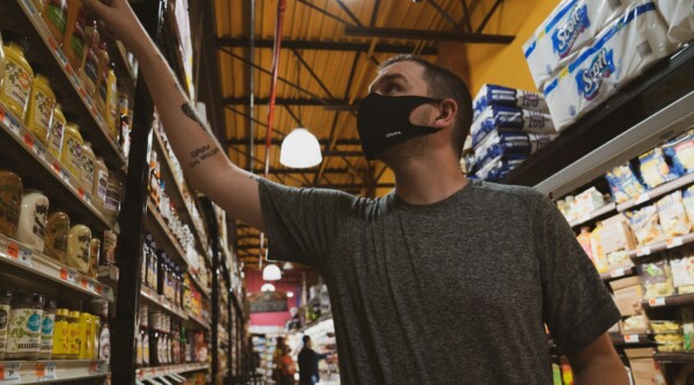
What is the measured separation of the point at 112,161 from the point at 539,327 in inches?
68.8

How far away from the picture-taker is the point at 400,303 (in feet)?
4.23

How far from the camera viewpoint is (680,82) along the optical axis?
2.24 m

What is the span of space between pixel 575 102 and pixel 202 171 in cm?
240

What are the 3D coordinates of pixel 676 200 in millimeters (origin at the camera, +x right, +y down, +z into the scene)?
(1947, 48, 3092)

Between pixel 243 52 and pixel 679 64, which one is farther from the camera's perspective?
pixel 243 52

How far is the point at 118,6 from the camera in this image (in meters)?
1.55

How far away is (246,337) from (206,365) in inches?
583

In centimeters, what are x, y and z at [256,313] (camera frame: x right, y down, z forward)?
(-476, 637, 2739)

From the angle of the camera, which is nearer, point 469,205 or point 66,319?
point 469,205

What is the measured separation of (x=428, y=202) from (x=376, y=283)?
28 centimetres

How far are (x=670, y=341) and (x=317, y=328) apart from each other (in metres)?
14.2

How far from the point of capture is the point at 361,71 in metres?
9.43

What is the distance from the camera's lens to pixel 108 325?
6.54ft

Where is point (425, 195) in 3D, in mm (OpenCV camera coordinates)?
(219, 10, 1466)

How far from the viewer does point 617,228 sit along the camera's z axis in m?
3.53

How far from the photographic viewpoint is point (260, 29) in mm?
8188

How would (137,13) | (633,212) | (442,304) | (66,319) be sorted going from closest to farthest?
1. (442,304)
2. (66,319)
3. (137,13)
4. (633,212)

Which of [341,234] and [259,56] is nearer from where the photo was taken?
[341,234]

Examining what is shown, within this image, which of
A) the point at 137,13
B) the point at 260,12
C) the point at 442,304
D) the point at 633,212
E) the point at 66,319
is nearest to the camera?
the point at 442,304

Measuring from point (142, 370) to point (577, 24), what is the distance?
2998 millimetres

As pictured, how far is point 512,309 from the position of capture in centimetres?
124

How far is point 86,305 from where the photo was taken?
1.94 meters
